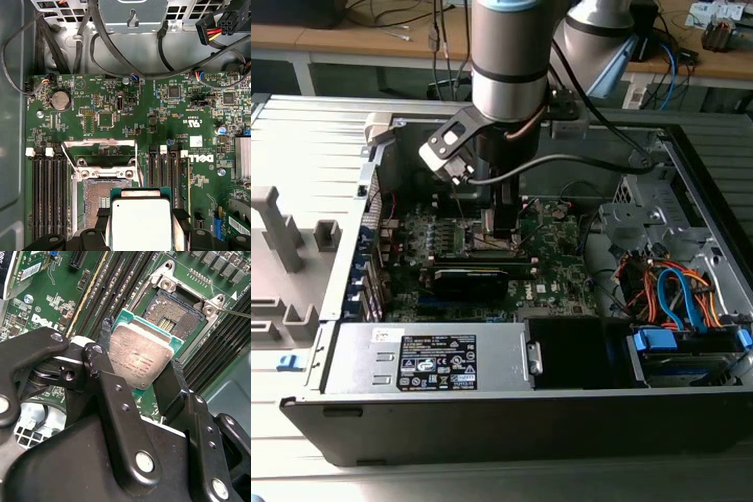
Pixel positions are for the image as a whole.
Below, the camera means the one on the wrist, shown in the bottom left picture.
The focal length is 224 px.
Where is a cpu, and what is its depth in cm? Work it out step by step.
Location: (140, 351)
Edge pixels: (110, 336), (164, 367)
Span in the image = √((164 - 110)² + (367 - 336)²) = 62 px
True span ≈ 4.1 cm
Distance = focal length · true span / span in the image = 224 · 4.1 / 62 = 14.8 cm
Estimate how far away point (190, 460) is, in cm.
8.3
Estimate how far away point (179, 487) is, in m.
0.071
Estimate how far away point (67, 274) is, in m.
0.188
